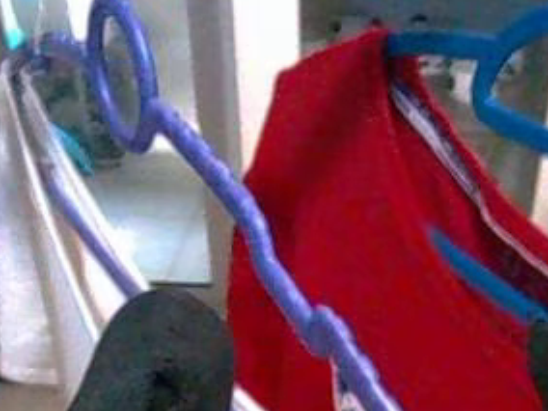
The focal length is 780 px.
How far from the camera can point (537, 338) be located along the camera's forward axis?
100 mm

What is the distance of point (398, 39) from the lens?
26.2cm

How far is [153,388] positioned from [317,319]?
0.412 ft

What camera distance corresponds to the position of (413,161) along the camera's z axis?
0.263 meters

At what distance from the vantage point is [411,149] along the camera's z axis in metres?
0.263

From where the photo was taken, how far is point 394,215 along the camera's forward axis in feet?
0.843

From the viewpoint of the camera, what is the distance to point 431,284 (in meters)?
0.249

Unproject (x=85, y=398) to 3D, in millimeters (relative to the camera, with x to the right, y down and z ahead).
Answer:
(-18, 19, 77)

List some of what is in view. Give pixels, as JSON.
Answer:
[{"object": "purple hanger", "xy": [269, 276]}]

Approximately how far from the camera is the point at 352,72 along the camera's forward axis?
0.269 metres

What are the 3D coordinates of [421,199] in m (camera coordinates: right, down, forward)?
(0.050, -0.002, 0.260)

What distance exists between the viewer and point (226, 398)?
87 millimetres
